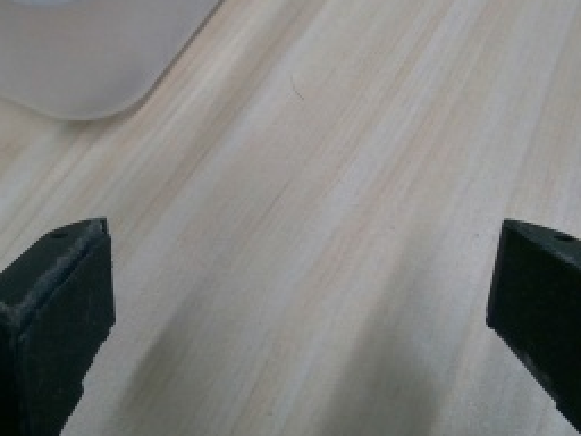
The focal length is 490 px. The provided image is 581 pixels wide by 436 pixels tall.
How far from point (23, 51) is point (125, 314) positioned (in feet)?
0.220

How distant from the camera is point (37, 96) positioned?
130 millimetres

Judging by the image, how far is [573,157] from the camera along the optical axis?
156 mm

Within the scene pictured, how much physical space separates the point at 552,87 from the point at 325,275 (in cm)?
10.5

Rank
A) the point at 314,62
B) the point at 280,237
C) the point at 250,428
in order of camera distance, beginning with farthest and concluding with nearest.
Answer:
1. the point at 314,62
2. the point at 280,237
3. the point at 250,428

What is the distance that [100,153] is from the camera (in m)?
0.143

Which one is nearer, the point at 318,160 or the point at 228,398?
the point at 228,398

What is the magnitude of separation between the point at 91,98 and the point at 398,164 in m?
0.089

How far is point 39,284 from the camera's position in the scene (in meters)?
0.067

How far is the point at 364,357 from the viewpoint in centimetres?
12.2

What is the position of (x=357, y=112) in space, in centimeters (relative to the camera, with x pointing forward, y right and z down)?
(15.8, 2.1, -3.3)

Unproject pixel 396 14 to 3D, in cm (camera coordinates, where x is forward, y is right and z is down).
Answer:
(18.1, 3.8, -7.4)

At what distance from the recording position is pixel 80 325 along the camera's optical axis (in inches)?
3.01

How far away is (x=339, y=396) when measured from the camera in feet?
0.384

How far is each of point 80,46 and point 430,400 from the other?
11.6 centimetres

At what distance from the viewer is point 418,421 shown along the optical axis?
4.56 inches

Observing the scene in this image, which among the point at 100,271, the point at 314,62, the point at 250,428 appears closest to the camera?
the point at 100,271

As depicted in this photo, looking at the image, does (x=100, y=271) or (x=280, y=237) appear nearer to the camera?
(x=100, y=271)

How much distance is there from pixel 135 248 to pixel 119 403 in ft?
0.129

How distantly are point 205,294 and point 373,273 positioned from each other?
4.4 cm

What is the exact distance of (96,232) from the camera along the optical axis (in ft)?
0.273

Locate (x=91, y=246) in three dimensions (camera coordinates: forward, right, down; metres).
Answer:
(0.081, -0.033, 0.005)

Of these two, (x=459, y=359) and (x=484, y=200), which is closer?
(x=459, y=359)
